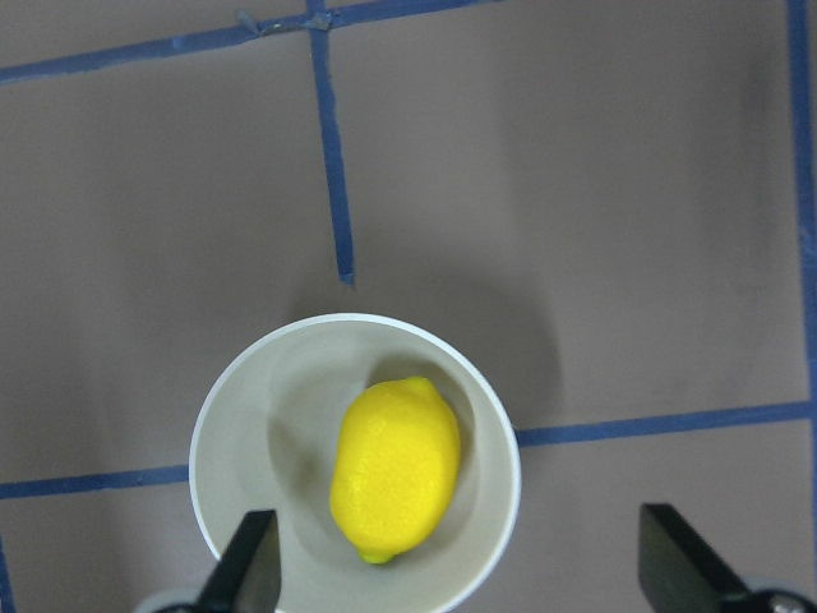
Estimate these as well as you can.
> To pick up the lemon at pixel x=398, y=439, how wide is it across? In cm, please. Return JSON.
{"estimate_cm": 6.0}
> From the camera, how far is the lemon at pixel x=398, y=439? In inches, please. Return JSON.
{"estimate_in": 11.5}
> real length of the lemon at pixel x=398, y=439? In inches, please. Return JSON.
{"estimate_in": 3.8}
